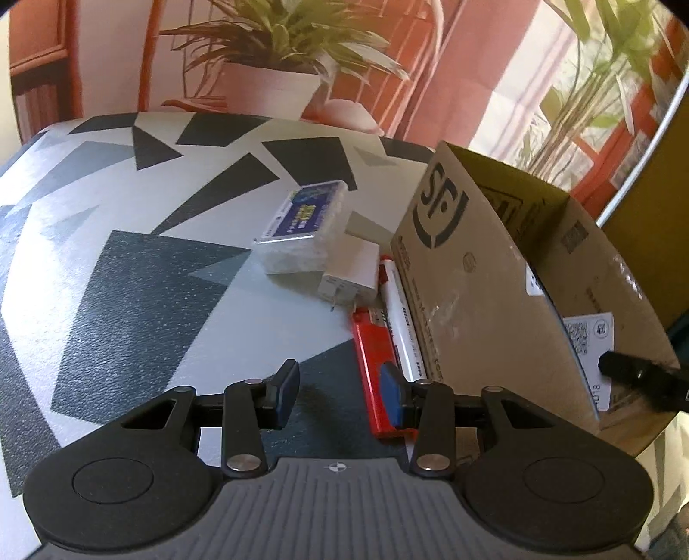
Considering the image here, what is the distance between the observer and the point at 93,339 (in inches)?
5.78

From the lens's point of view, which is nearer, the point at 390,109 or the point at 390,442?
the point at 390,442

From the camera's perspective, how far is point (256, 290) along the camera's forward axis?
0.200 metres

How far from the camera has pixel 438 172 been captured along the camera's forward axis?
17.3 cm

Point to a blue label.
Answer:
(301,228)

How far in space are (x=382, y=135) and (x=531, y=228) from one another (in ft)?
0.941

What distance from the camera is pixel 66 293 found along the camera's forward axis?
0.515ft

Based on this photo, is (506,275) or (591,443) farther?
(506,275)

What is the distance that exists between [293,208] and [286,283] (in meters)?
0.051

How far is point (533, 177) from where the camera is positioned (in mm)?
202

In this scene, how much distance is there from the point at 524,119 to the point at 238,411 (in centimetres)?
55.1

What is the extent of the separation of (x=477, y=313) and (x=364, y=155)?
0.957 feet

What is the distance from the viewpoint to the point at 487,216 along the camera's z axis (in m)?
0.132

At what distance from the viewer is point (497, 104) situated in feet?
1.267

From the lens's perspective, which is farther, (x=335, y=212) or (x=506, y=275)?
(x=335, y=212)

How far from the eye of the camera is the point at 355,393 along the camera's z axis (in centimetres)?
17.1

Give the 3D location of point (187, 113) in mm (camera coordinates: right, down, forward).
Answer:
(-205, -239, 354)

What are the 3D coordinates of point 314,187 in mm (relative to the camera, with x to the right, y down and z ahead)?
(-18, -75, 228)
